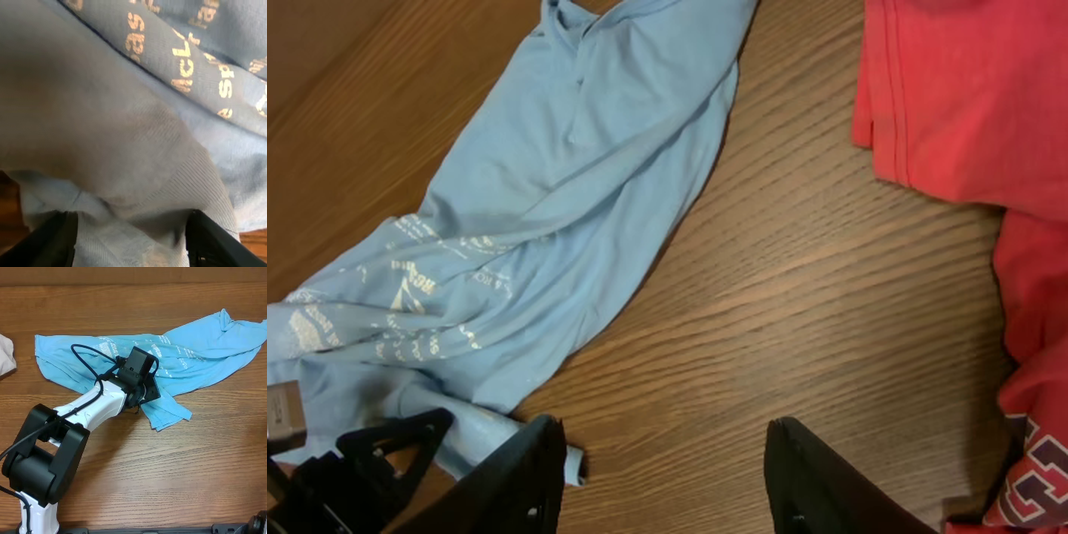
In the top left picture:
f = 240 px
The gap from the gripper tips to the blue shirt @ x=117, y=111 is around 0.043 m.
